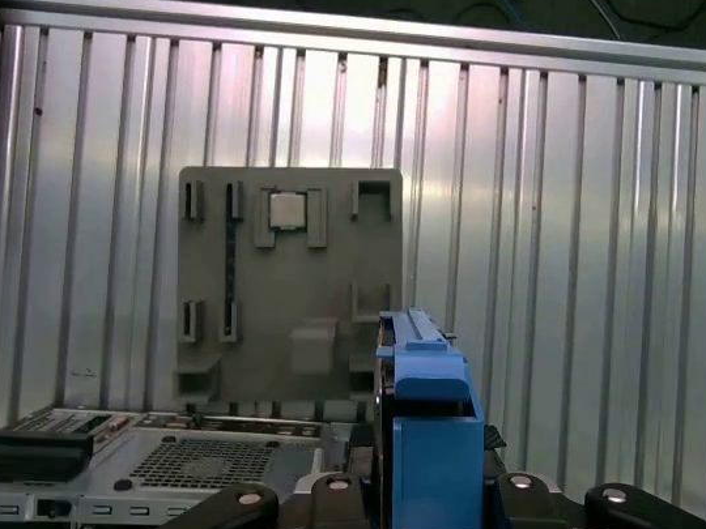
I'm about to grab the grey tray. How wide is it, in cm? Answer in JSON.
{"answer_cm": 20.6}

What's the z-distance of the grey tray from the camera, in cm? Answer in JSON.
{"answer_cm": 48.5}

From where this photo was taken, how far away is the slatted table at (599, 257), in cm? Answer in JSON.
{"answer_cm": 51.5}

